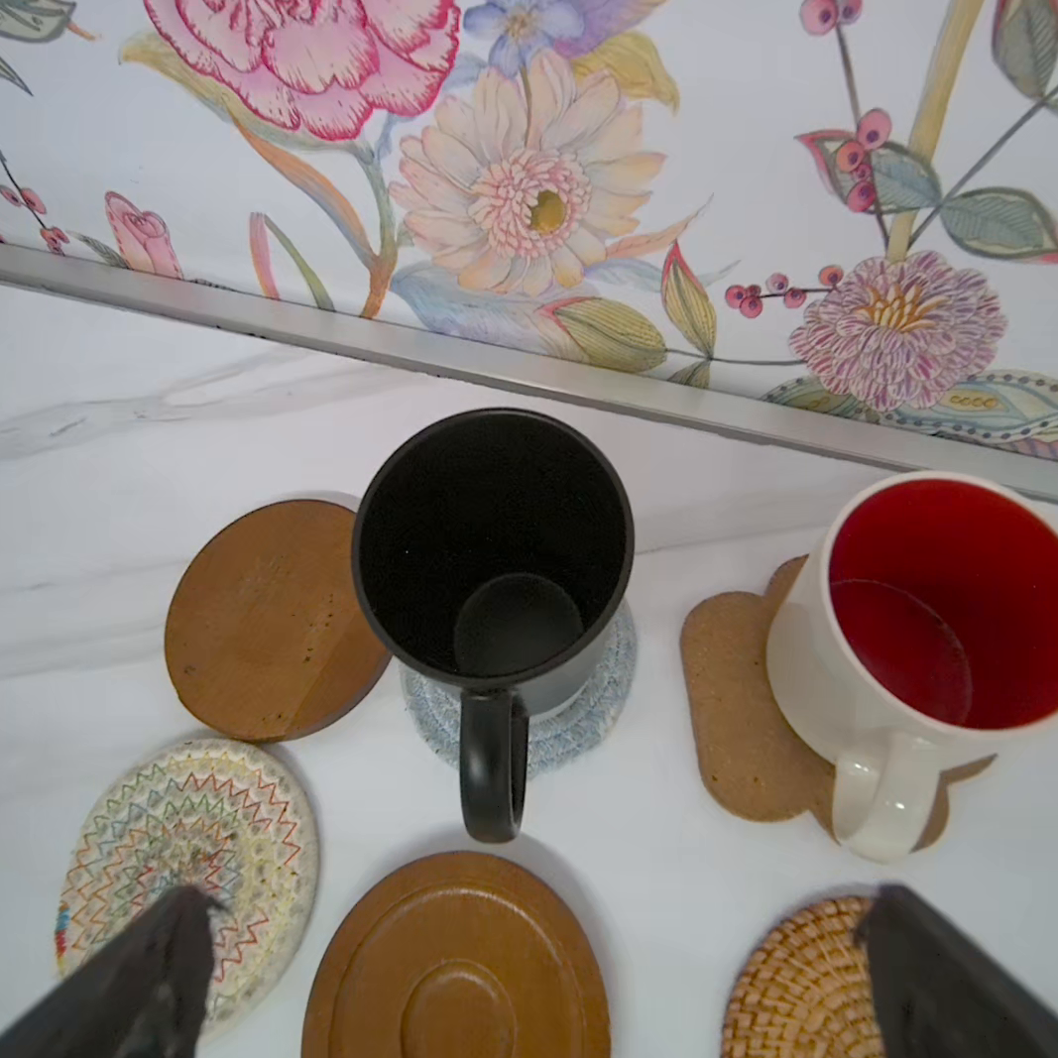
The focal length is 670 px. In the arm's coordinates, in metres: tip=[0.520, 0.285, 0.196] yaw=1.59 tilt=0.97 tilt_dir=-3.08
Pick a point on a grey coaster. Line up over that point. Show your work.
Grey coaster: at (583, 728)
Going straight down, the gripper lands at: (567, 944)
Offset right in the picture ≈ 0.008 m
Offset up in the picture ≈ 0.074 m
Picture right, in the arm's axes = (cos(yaw), sin(yaw)) = (cos(1.59), sin(1.59)) = (-0.019, 1.000)
Picture up, in the arm's axes = (-sin(yaw), cos(yaw)) = (-1.000, -0.019)
Move = offset right × picture right + offset up × picture up = 0.008 × (-0.019, 1.000) + 0.074 × (-1.000, -0.019) = (-0.074, 0.007) m
Goal = tip + move = (0.520, 0.285) + (-0.074, 0.007) = (0.446, 0.292) m
Length of the move = √((-0.074)² + 0.007²) = 0.074 m
Lined up to begin with (within 0.02 m)? 0.074 ≥ 0.02, so no
